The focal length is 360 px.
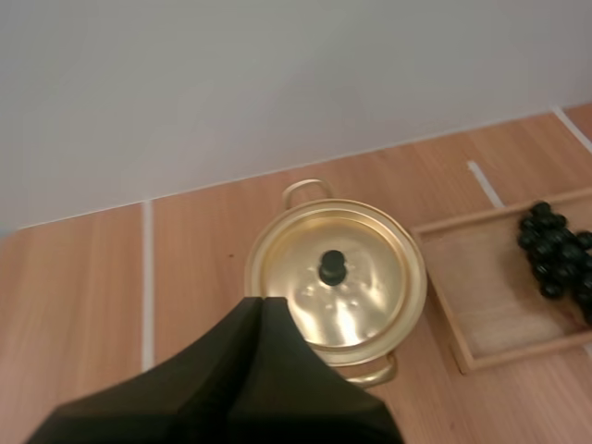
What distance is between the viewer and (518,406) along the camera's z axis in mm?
337

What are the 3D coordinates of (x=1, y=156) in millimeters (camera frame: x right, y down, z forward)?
(-330, -71, 391)

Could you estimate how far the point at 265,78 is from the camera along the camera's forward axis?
386 millimetres

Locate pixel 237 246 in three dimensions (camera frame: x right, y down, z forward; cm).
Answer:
(-8.2, 3.2, 45.4)

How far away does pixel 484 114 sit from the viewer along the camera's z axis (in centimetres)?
51.1

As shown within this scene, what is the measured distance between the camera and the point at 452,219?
1.388ft

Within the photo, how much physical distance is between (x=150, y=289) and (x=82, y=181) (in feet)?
0.53

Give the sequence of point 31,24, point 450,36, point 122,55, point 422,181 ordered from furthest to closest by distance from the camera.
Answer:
1. point 422,181
2. point 450,36
3. point 122,55
4. point 31,24

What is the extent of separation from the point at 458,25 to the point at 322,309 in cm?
33.2

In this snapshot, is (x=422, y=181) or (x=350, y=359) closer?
(x=350, y=359)

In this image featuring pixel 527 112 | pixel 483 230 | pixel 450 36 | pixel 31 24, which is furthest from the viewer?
pixel 527 112

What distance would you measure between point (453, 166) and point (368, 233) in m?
0.21

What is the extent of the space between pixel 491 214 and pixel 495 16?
21.7cm

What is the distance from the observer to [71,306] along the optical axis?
1.400 ft

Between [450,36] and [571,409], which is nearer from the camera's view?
[571,409]

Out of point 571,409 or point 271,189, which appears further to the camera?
point 271,189

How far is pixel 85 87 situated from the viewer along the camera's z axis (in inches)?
13.62

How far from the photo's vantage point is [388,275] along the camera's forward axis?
1.126 ft

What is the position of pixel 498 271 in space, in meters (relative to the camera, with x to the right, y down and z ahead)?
(0.219, 0.057, 0.401)

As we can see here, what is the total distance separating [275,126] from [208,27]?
14.4 cm

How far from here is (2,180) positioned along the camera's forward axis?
41.8 cm

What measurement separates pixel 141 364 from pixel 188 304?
78 millimetres

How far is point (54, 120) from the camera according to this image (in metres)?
0.37
